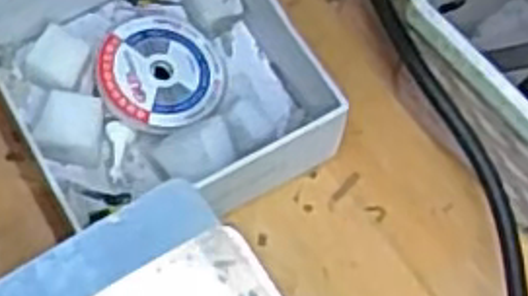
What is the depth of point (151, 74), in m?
0.412
